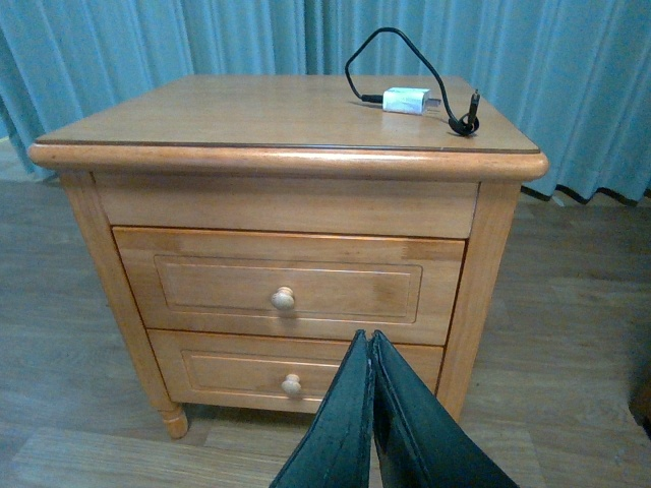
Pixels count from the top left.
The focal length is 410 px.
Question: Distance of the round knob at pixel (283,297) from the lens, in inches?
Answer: 17.2 inches

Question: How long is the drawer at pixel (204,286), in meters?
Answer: 0.369 meters

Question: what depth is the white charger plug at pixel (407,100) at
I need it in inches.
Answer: 17.9 inches

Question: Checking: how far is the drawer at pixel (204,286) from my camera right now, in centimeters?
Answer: 46.3 centimeters

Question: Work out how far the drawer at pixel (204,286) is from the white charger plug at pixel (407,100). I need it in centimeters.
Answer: 31.2 centimeters

